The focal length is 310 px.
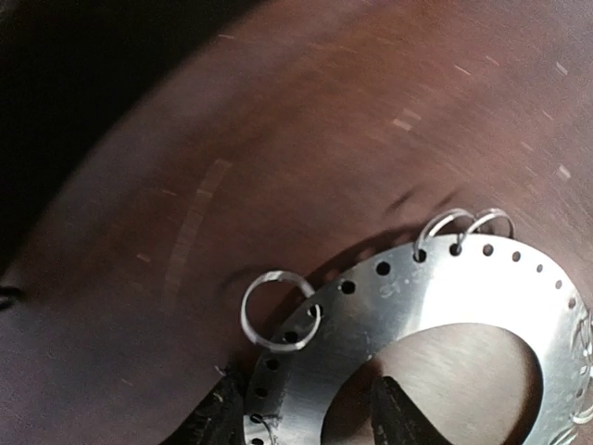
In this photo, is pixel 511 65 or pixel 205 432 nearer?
pixel 205 432

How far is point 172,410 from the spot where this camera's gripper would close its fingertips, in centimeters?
5.1

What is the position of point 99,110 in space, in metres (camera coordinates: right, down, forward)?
(-0.074, -0.043, 0.090)

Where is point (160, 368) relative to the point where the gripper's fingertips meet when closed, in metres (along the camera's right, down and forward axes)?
(-0.051, -0.005, 0.000)

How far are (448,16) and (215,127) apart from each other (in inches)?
3.63

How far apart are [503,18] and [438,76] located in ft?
0.156

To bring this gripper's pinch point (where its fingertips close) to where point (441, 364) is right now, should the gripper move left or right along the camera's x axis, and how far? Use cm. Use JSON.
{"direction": "right", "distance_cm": 4.4}

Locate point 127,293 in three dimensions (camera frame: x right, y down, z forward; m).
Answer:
(-0.061, 0.021, 0.093)

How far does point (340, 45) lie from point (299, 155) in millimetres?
40

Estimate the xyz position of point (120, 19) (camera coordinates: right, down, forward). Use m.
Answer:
(-0.071, -0.081, 0.086)

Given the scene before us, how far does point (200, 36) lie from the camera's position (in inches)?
3.48

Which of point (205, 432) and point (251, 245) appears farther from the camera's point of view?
point (251, 245)

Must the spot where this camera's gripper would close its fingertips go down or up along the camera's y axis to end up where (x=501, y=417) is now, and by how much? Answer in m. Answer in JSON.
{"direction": "down", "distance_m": 0.020}

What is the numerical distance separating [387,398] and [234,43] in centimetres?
11.9

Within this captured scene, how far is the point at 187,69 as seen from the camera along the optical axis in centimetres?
9.0

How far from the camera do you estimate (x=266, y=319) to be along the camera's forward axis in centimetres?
9.2

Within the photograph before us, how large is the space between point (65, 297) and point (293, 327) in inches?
3.52

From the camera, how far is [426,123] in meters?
0.088

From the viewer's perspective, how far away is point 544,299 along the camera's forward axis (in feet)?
0.284

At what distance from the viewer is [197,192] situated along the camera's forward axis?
91 millimetres

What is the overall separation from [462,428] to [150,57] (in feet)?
0.576

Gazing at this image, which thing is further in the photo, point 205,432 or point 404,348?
point 404,348

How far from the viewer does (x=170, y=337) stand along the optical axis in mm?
93

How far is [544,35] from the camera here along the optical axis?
85mm

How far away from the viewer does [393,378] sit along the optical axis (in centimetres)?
9.0
